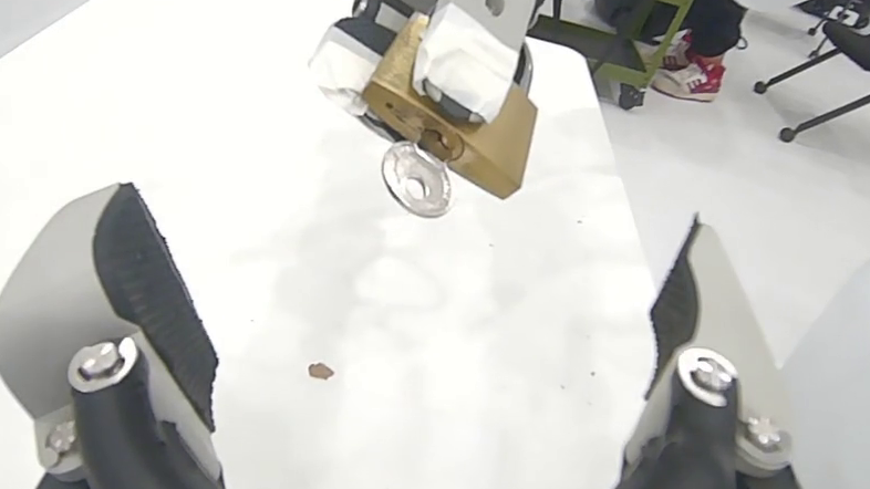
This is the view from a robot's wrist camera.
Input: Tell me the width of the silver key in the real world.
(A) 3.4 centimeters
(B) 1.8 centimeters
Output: B
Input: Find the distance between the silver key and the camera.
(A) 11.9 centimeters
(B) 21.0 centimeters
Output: A
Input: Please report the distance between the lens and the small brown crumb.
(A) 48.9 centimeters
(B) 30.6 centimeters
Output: B
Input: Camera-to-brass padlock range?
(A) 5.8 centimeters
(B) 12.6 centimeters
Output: B
